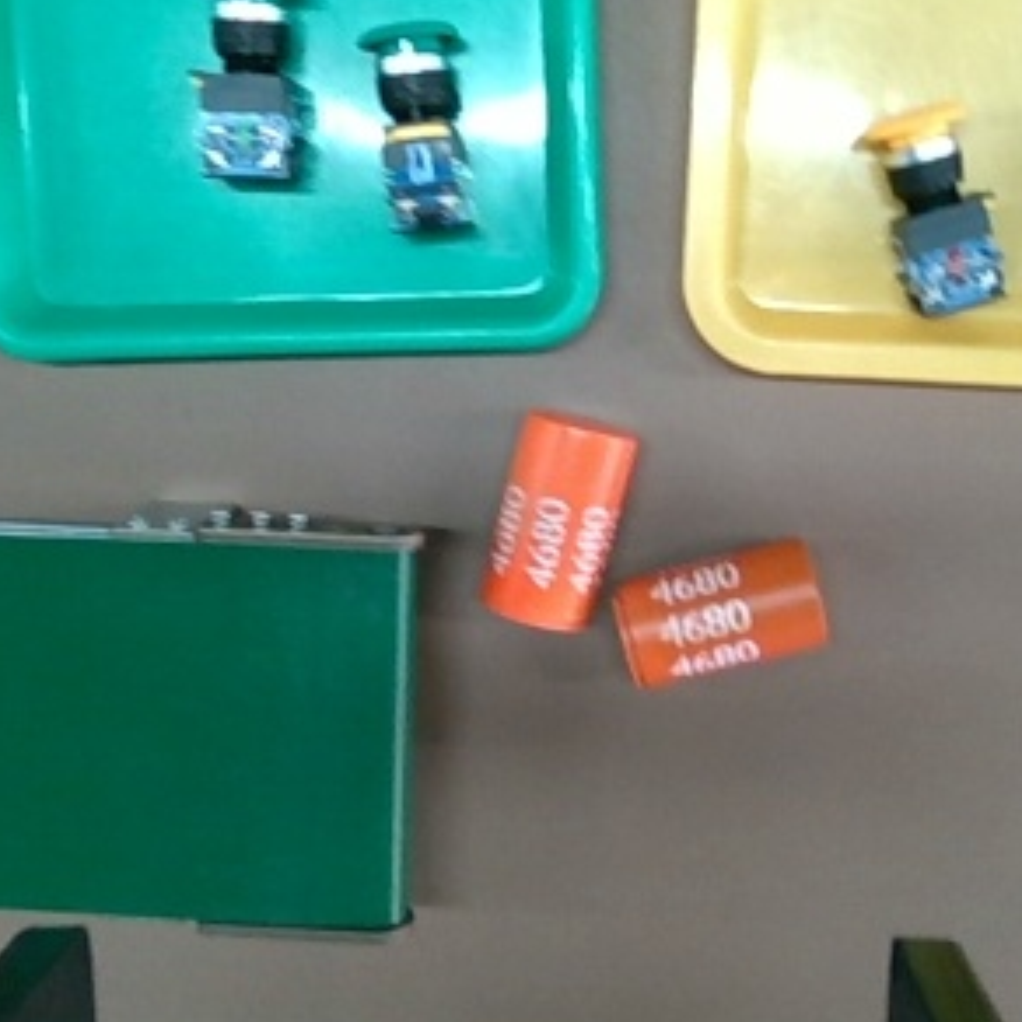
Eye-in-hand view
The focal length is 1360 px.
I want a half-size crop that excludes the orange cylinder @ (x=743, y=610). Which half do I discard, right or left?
right

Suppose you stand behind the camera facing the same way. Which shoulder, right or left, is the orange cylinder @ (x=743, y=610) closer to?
right

